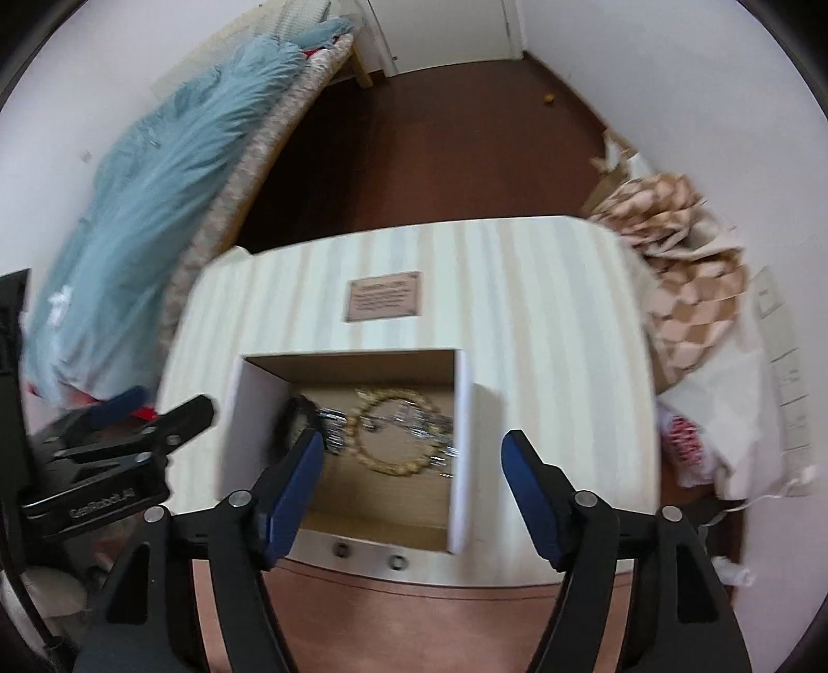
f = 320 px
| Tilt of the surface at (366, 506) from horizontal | 1 degree |
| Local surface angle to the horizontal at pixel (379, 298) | 0 degrees |
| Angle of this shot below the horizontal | 62 degrees |
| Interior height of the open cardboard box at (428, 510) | 2.8 inches |
